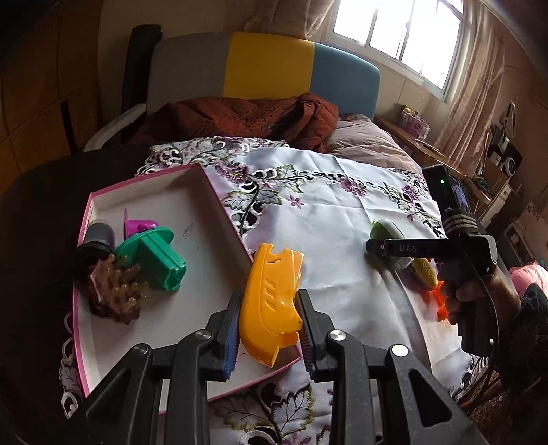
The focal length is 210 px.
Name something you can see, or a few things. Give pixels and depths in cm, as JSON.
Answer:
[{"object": "brown jacket", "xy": [240, 116], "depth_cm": 64.5}, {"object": "pink-rimmed white tray", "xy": [192, 219], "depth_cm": 25.9}, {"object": "dark cylinder", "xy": [98, 234], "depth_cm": 16.9}]

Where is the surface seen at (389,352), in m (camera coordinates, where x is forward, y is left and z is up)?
(0.062, -0.046, -0.043)

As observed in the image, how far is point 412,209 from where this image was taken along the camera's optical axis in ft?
1.302

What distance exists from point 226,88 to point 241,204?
2.479 ft

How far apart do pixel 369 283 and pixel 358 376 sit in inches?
8.42

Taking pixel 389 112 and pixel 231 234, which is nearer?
pixel 231 234

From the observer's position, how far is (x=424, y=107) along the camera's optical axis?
101.5 centimetres

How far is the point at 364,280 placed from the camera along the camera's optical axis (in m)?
0.244

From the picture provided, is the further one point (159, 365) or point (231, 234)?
point (231, 234)

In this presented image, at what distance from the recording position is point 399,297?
0.766ft

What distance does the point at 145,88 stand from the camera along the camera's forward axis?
698 mm

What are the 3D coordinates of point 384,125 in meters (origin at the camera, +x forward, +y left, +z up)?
(0.997, -0.694, 0.688)

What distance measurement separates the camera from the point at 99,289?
12.6 cm

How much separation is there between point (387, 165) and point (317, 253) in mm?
522

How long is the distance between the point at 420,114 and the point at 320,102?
1107 mm

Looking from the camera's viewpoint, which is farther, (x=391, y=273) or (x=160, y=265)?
(x=391, y=273)

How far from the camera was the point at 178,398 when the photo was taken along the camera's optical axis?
0.044 m

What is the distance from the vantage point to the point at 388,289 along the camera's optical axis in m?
0.241
